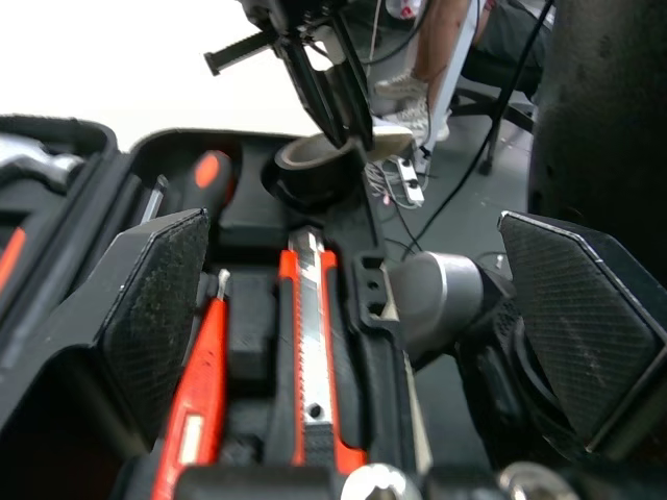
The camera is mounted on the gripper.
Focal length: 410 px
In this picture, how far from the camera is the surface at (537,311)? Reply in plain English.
The range from the camera to the surface at (537,311) is 0.084m.
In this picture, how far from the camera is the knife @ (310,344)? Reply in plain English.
The range from the camera to the knife @ (310,344) is 0.176m.
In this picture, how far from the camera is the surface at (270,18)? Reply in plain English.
The range from the camera to the surface at (270,18) is 0.211m.
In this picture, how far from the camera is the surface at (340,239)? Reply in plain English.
The range from the camera to the surface at (340,239) is 0.229m.
